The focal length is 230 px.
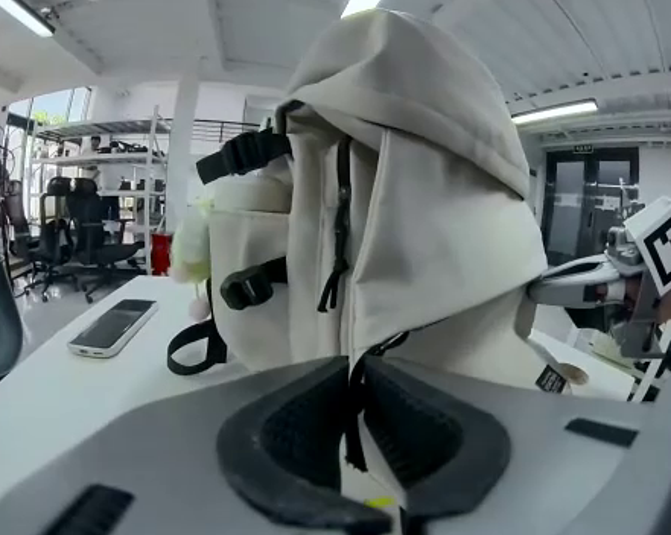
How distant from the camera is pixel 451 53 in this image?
119 mm

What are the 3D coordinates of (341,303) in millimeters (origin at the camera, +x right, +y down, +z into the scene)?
(4, 23, 145)

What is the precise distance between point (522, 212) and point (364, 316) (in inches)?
7.97

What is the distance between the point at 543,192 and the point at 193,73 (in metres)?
6.464

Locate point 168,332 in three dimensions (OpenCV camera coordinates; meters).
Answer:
(-0.243, 0.097, 0.293)

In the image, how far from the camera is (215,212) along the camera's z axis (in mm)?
180

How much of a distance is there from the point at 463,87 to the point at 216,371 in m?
0.362

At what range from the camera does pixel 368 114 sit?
0.115 meters

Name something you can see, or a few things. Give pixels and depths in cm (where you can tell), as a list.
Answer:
- bag (428, 216): 14.1 cm
- bench (34, 398)

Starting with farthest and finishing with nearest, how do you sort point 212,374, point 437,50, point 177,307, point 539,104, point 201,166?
point 539,104
point 177,307
point 212,374
point 201,166
point 437,50

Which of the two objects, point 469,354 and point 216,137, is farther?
point 216,137

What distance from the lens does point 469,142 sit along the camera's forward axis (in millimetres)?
139

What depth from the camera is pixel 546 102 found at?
1.900m

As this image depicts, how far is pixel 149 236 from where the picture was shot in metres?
2.188

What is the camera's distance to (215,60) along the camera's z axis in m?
2.057

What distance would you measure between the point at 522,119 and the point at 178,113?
4623 millimetres

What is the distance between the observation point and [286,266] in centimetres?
17.6
